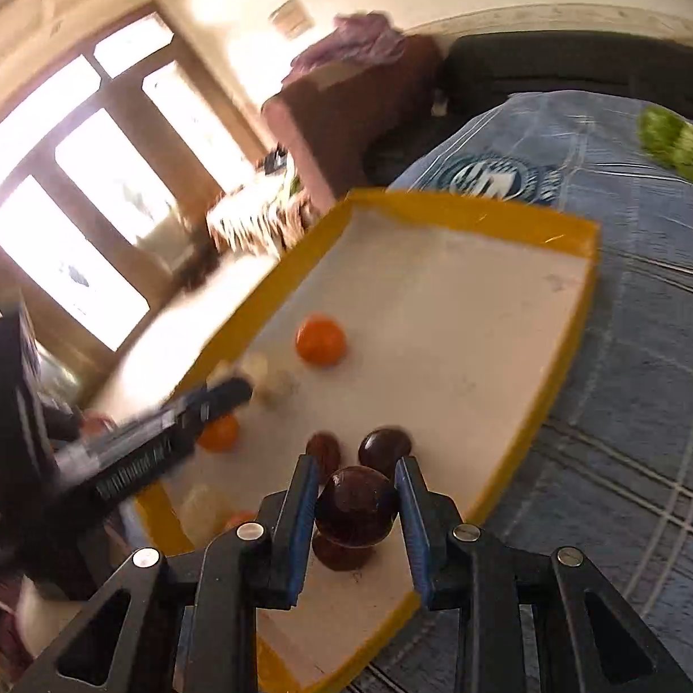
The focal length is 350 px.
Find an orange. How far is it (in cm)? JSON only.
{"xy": [322, 338], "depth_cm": 22.9}
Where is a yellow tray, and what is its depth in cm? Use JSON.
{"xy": [460, 302], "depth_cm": 22.7}
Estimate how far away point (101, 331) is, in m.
2.428
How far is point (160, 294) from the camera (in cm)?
267.6
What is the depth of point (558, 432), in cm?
15.6
